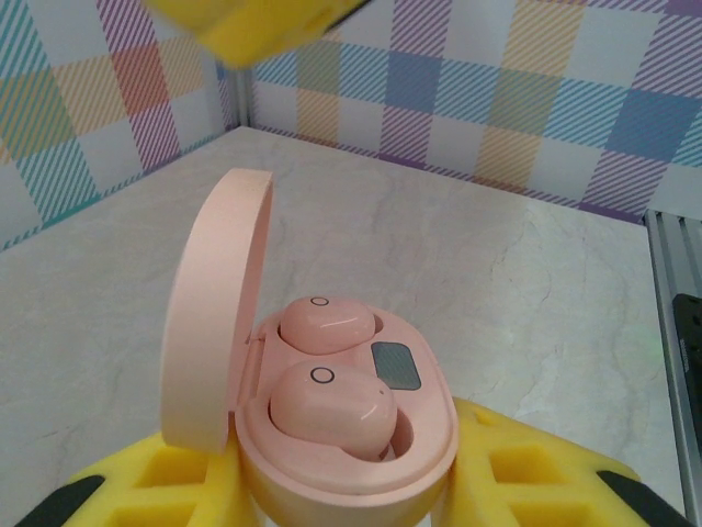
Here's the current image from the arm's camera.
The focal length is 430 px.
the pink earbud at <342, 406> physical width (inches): 0.5
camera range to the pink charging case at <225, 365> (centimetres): 5.3
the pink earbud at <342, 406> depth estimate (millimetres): 64
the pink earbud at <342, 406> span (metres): 0.020
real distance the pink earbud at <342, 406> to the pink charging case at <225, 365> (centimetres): 2.0
